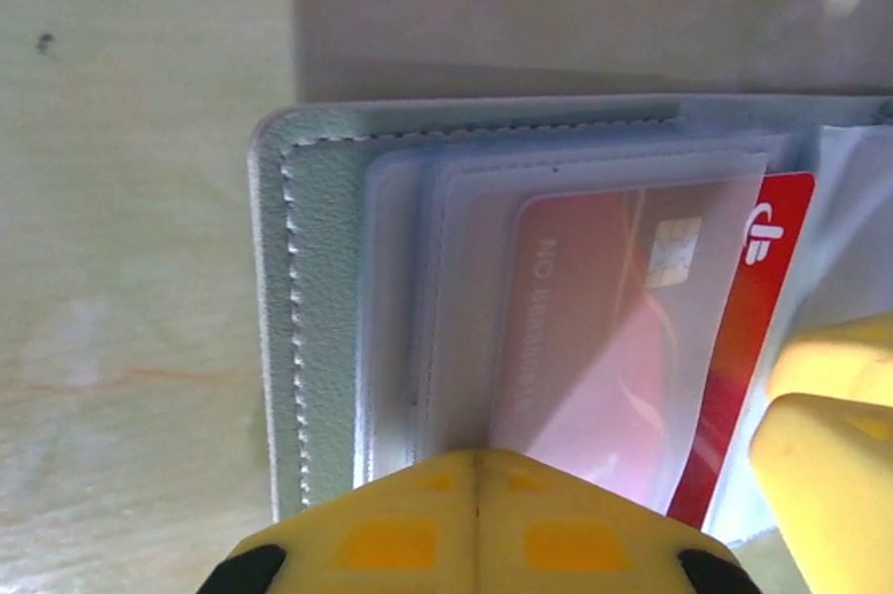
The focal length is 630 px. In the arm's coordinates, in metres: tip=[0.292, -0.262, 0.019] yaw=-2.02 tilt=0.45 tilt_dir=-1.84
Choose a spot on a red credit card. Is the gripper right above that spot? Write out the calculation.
Red credit card: at (782, 203)
Going straight down, the gripper lands at: (477, 443)
Offset right in the picture ≈ 0.054 m
Offset up in the picture ≈ 0.031 m
Picture right, in the arm's axes = (cos(yaw), sin(yaw)) = (cos(-2.02), sin(-2.02)) = (-0.434, -0.901)
Picture up, in the arm's axes = (-sin(yaw), cos(yaw)) = (0.901, -0.434)
Move = offset right × picture right + offset up × picture up = 0.054 × (-0.434, -0.901) + 0.031 × (0.901, -0.434) = (0.004, -0.062) m
Goal = tip + move = (0.292, -0.262) + (0.004, -0.062) = (0.296, -0.324) m
Distance to move = √(0.004² + (-0.062)²) = 0.062 m
Lined up (within 0.02 m)? 0.062 ≥ 0.02, so no
